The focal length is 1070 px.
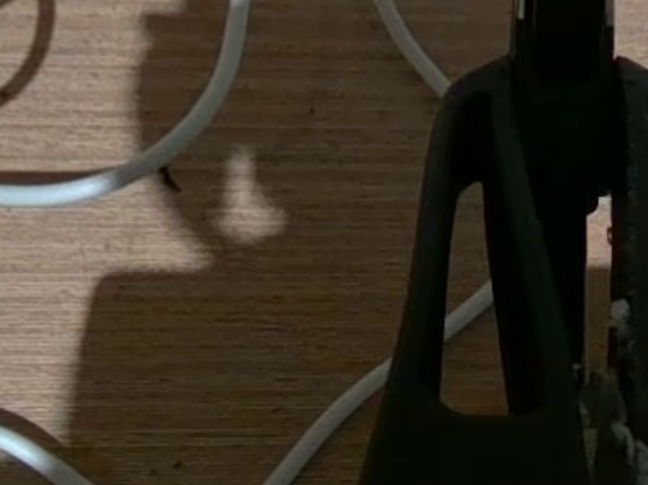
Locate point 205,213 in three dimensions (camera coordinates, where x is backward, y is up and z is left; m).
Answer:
(-0.188, 0.005, 0.020)

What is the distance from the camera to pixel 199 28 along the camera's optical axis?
7.77 inches

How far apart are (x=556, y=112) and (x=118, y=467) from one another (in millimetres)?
98

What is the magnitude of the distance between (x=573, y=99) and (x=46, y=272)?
10.3 cm

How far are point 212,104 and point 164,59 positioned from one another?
0.114ft

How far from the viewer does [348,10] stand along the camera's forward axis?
197 mm

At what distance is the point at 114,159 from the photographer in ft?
0.628

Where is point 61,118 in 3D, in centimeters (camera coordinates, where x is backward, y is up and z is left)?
(-19.4, 2.2, 4.6)

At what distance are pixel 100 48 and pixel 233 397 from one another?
0.068 meters

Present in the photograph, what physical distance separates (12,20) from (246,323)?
71mm

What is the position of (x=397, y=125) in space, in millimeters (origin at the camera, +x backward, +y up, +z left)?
(-191, 21, -14)

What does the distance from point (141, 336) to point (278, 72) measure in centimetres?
5.2

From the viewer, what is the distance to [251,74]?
0.194 meters

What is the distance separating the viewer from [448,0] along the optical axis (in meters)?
0.198

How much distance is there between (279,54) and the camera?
0.641 feet

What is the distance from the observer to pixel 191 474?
17.8 centimetres

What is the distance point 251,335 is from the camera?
18.3 centimetres

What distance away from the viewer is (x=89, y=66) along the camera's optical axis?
19.6 centimetres
